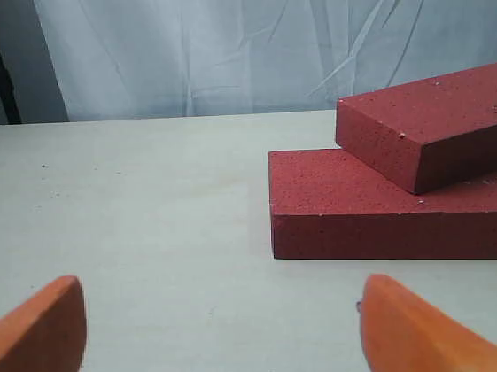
**Question:** Where along the depth axis is the flat brick at (361,200), counting from the camera? Tell me briefly.
**Answer:** It's 15.0in away.

**Question:** Is the flat brick at (361,200) left or right of the gripper, and by how much? Tell me briefly.
**Answer:** I'd say 4.9in to the right.

**Question:** Is the fingertip distance to the tilted brick at (430,124) shorter than 20in? Reply YES or NO.
**Answer:** YES

